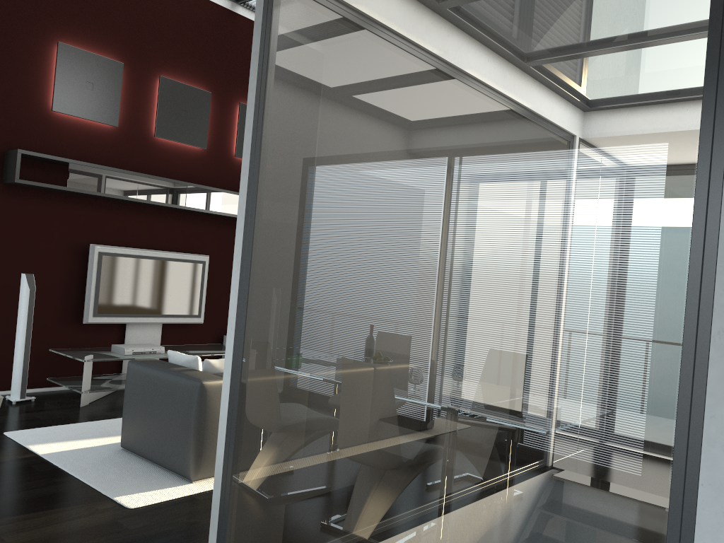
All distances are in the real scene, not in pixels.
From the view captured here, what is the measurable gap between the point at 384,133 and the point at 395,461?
1091 millimetres

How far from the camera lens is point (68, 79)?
6.17 m

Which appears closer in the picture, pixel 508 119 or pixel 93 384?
pixel 508 119

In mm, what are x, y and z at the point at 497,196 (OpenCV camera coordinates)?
(399, -222, 1848)

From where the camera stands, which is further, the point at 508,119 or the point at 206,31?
the point at 206,31

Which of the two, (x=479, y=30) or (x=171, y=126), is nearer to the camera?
(x=479, y=30)

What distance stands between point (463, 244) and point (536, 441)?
60 cm

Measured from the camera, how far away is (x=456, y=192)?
1942 millimetres

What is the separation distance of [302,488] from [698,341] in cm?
145

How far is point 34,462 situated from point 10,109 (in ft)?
11.3

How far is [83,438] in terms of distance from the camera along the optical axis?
4.72 m

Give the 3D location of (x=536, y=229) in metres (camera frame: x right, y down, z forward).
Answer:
(0.49, -0.12, 1.76)

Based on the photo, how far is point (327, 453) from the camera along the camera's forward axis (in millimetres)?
2227

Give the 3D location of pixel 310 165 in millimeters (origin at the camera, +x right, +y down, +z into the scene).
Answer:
(-194, -403, 2372)

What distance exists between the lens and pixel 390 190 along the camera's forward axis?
2113 mm

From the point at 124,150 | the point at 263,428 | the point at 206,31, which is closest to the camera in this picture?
the point at 263,428

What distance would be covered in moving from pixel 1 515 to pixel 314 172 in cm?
254

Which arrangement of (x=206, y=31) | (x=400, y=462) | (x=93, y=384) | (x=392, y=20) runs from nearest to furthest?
1. (x=400, y=462)
2. (x=392, y=20)
3. (x=93, y=384)
4. (x=206, y=31)

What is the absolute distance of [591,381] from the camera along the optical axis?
164 cm

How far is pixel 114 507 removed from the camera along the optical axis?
3509 millimetres

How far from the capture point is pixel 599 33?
1.68m

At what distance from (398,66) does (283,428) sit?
1.38m

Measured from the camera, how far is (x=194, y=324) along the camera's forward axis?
24.7 feet
